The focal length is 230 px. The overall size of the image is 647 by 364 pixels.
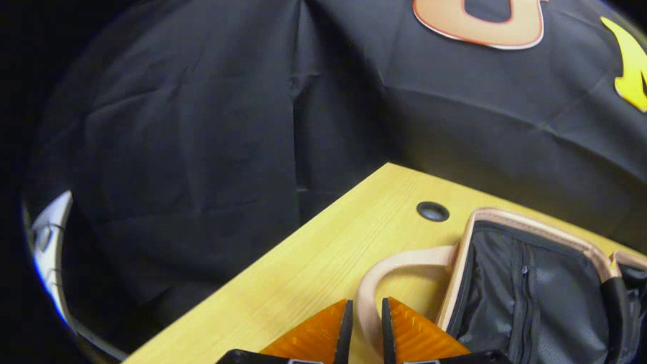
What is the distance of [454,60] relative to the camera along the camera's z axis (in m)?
0.296

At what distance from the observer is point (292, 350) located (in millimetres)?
71

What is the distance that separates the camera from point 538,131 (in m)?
0.246

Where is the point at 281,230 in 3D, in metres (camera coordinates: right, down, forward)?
(-0.112, 0.140, 0.574)

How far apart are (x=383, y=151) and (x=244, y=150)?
300 millimetres

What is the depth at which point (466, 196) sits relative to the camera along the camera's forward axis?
315 millimetres

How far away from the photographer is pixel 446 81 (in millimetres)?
320

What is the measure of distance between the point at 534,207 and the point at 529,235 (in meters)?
0.218

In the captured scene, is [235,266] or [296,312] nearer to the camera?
[296,312]

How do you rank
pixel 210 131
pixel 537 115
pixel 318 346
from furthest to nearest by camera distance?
pixel 210 131 → pixel 537 115 → pixel 318 346

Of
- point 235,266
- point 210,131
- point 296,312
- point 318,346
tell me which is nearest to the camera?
point 318,346

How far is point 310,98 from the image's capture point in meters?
0.487

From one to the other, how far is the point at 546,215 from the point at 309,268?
0.440 m

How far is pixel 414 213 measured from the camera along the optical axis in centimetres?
25.9

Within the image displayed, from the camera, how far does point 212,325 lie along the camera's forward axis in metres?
0.120

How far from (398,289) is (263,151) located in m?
0.428

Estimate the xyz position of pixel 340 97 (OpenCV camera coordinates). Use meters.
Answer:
(0.027, -0.206, 0.458)

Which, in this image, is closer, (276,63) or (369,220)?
(369,220)

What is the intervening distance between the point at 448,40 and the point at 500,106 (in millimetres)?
166

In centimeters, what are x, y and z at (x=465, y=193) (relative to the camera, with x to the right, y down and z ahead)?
(23.5, 1.8, 32.5)

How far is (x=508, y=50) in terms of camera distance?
0.226m

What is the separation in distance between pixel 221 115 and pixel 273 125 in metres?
0.122

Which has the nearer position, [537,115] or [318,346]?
[318,346]
